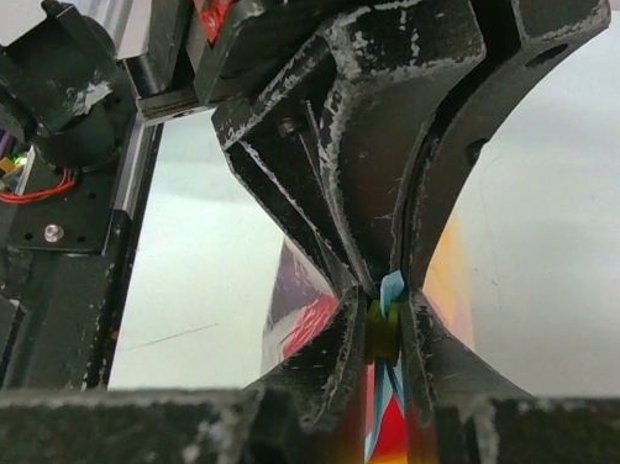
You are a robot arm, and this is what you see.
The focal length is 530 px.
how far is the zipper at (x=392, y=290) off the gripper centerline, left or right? I'd say 0.2 centimeters to the right.
